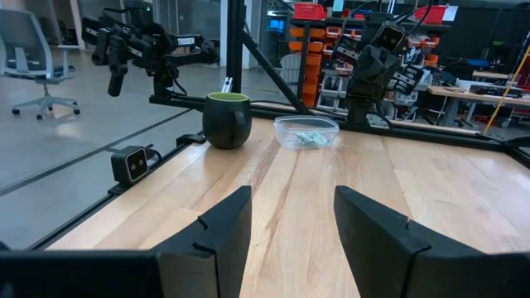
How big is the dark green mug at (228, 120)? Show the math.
True size ≈ 9.8 cm
Edges: (202, 120), (251, 120)
Size in the image = 251 − 202 = 49 px
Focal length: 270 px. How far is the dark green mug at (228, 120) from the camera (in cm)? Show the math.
Depth = focal length × true size ÷ size in the image = 270 × 9.8 ÷ 49 = 54.0 cm
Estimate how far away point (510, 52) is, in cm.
330.2
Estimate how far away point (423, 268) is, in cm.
5.5
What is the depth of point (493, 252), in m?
0.330
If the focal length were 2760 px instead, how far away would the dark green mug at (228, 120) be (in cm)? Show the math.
Depth = focal length × true size ÷ size in the image = 2760 × 9.8 ÷ 49 = 552.0 cm
